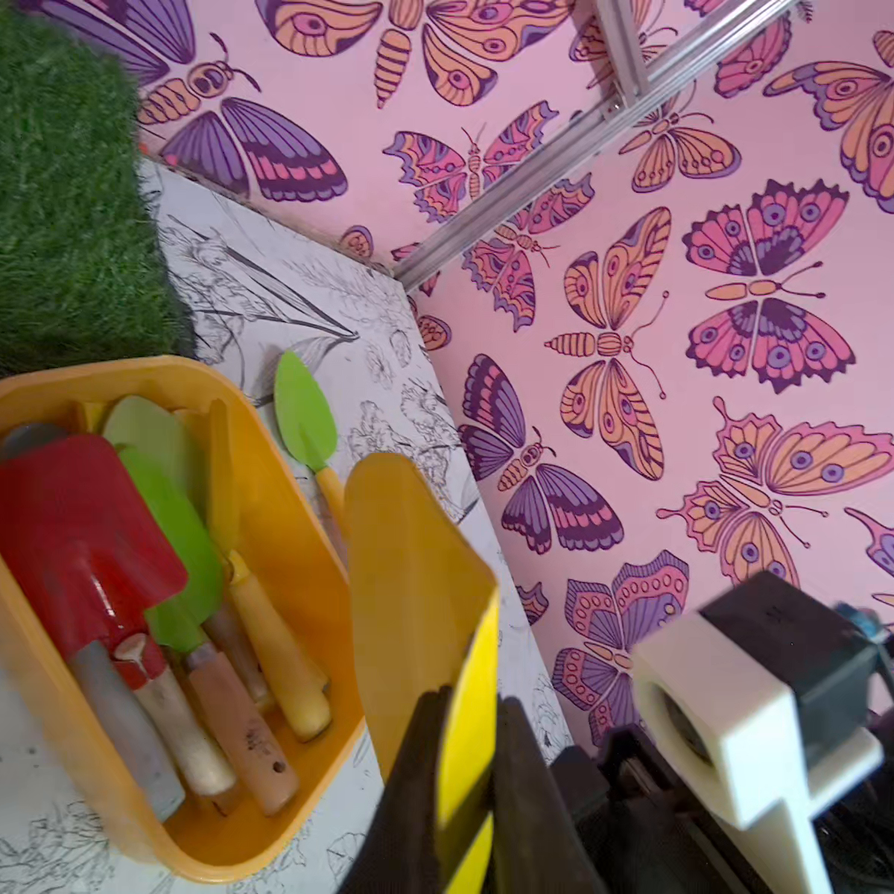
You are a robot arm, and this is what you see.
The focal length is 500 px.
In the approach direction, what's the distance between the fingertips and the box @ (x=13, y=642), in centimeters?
approximately 9cm
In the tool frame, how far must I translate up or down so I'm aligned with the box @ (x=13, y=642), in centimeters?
down by 7cm
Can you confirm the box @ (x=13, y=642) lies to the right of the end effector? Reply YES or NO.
NO
